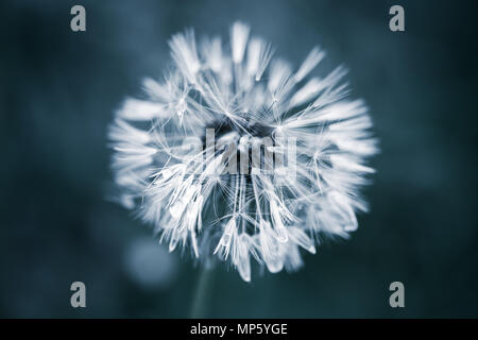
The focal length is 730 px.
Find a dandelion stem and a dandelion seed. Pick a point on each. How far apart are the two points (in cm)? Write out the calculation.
Dandelion stem: pixel (202, 293), depth ≈ 11.7 cm
Dandelion seed: pixel (242, 154), depth ≈ 10.6 cm
Gap in the image plane ≈ 2.3 cm
Depth gap = 11.7 − 10.6 = 1.1 cm
Straight-line distance = √(gap in the image plane² + depth gap²) = √(2.3² + 1.1²) = 2.5 cm
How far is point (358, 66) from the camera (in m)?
0.152
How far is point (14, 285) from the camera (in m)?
0.145
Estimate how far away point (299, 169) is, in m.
0.109
